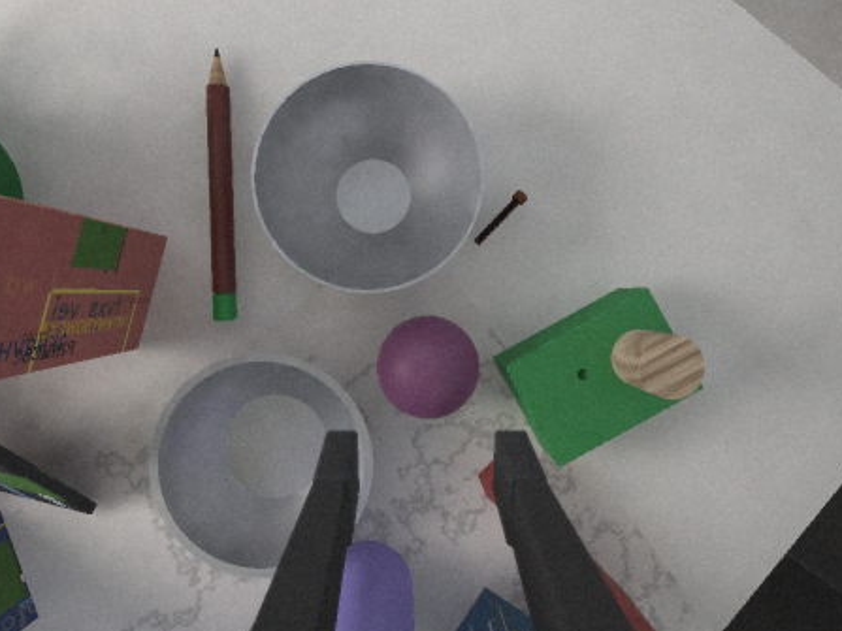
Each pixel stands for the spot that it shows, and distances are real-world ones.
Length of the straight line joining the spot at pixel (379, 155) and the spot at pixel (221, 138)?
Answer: 71 millimetres.
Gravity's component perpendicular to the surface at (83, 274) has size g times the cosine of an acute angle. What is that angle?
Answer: 90°.
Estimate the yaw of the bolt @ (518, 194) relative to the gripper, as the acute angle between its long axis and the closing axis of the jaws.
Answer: 46°.
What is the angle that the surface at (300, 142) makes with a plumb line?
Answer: 33°.
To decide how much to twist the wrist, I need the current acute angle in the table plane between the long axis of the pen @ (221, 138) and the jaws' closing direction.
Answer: 88°.
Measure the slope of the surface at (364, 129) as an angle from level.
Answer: 49°.
